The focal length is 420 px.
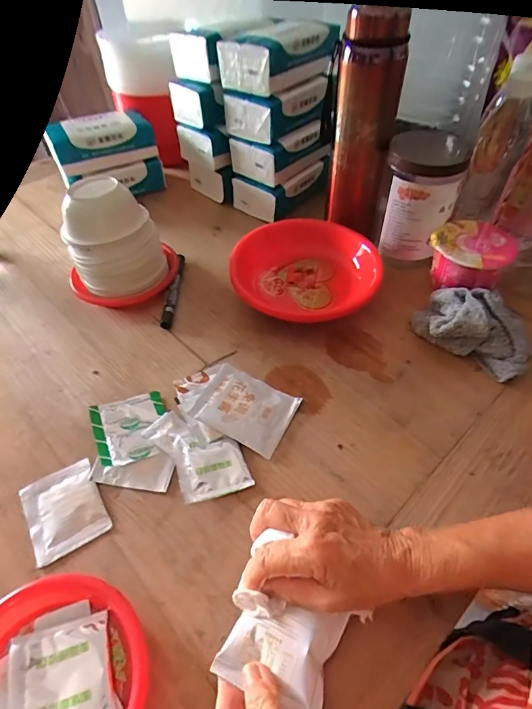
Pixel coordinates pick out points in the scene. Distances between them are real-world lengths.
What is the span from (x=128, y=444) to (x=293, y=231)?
0.347m

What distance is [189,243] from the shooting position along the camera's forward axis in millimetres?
642

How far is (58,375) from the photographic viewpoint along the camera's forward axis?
48.7 centimetres

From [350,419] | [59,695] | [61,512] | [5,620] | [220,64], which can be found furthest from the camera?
[220,64]

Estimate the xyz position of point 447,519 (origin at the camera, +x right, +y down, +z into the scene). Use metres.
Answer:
(0.162, 0.147, 0.375)

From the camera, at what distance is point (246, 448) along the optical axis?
41.9 cm

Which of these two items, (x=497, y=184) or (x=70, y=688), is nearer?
(x=70, y=688)

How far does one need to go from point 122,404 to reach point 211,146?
1.373 ft

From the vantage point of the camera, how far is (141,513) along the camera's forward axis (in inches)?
15.20

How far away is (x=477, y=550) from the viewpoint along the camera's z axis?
0.300 meters

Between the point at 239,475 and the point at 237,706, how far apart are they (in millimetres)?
169

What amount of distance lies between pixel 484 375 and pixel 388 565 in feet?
0.884

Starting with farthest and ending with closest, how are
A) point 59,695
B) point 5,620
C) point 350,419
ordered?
point 350,419, point 5,620, point 59,695

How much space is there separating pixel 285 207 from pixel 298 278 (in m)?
0.149

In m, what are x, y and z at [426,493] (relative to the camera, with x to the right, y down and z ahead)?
(0.149, 0.129, 0.391)

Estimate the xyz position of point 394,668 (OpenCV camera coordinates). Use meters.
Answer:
(0.095, 0.230, 0.309)

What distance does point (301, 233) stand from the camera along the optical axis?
58.1 centimetres

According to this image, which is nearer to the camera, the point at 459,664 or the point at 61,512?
the point at 459,664

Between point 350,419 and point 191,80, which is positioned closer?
point 350,419

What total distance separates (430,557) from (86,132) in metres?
0.711

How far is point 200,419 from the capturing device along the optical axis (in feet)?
1.406

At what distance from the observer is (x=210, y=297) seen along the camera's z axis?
56.4 cm

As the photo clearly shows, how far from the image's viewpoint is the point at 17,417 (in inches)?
17.89
